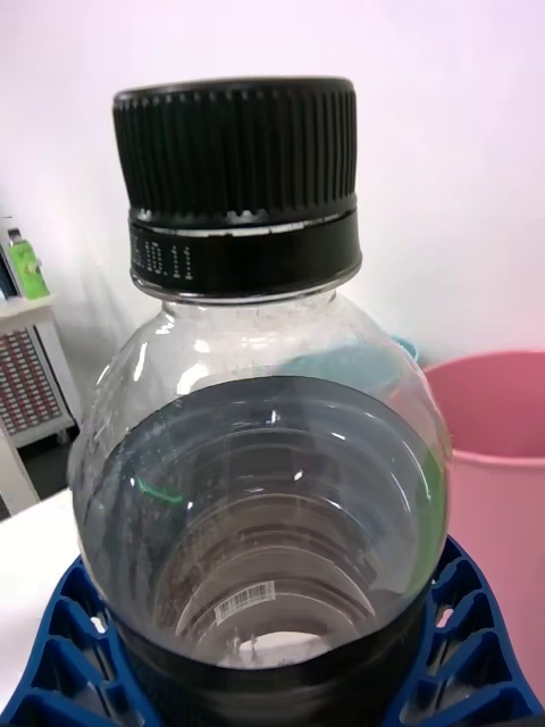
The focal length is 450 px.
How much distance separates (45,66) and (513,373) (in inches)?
43.03

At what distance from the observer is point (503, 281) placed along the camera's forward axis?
366 millimetres

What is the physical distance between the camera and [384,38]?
1.208 ft

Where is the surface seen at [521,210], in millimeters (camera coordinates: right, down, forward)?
(192, -119, 335)

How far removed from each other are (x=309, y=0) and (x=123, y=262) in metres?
0.777

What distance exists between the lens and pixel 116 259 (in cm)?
110.2

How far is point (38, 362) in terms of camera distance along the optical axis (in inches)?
110.23

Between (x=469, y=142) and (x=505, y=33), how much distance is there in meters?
0.068

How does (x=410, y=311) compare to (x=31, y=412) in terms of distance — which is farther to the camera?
(x=31, y=412)

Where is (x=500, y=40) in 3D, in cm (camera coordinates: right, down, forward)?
(16.1, -22.6, 30.6)

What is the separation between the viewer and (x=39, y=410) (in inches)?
117.39

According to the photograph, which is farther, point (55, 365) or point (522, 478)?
point (55, 365)

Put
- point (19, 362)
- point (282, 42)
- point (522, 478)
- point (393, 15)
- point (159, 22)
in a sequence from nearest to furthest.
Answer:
point (522, 478) < point (393, 15) < point (282, 42) < point (159, 22) < point (19, 362)

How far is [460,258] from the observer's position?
38.9 centimetres

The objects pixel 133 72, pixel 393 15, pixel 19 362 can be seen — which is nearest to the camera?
pixel 393 15

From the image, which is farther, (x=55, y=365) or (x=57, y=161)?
(x=55, y=365)

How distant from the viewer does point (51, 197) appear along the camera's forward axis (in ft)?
4.215

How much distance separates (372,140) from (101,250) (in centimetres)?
91.7

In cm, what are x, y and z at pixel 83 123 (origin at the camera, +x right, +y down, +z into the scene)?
(-38.4, -50.8, 91.9)

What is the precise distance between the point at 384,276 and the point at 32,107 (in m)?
1.092

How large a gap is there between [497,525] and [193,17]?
0.630 m

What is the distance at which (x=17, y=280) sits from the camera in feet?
4.266

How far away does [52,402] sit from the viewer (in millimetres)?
3006
